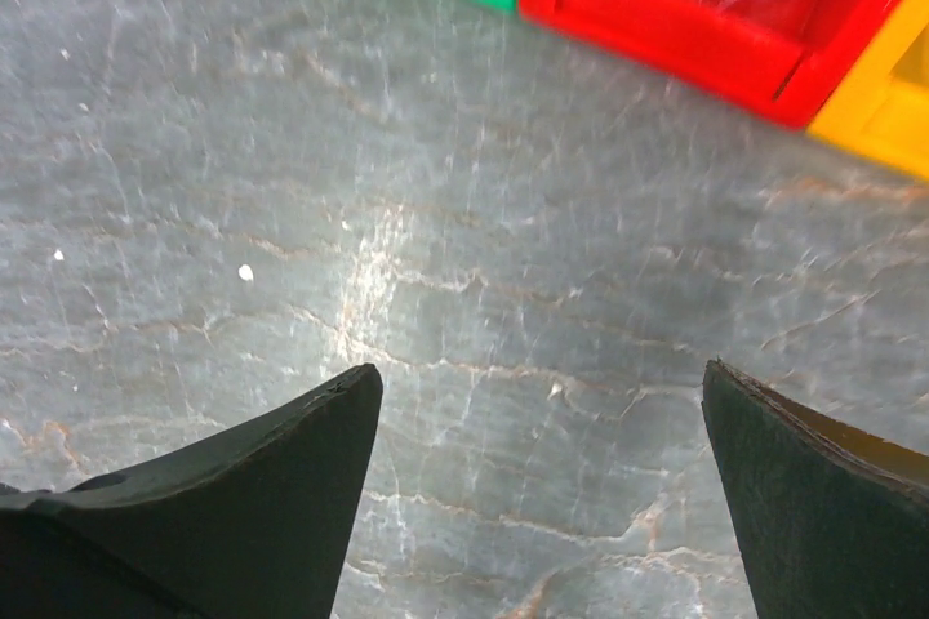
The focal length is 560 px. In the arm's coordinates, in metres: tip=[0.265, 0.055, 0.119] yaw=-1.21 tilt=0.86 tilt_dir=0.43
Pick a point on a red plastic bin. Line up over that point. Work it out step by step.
Red plastic bin: at (769, 52)
Spot straight below the gripper: (561, 341)
Gap right in the image ≈ 0.077 m
Gap up in the image ≈ 0.108 m
Image right, in the arm's axes = (cos(yaw), sin(yaw)) = (cos(-1.21), sin(-1.21)) = (0.353, -0.936)
Image up, in the arm's axes = (-sin(yaw), cos(yaw)) = (0.936, 0.353)
Move = gap right · image right + gap up · image up = 0.077 · (0.353, -0.936) + 0.108 · (0.936, 0.353) = (0.128, -0.034) m
New position = tip + move = (0.265, 0.055) + (0.128, -0.034) = (0.393, 0.021) m
Length of the move = √(0.128² + (-0.034)²) = 0.132 m
Lined up before the move (within 0.02 m)? 0.132 ≥ 0.02, so no
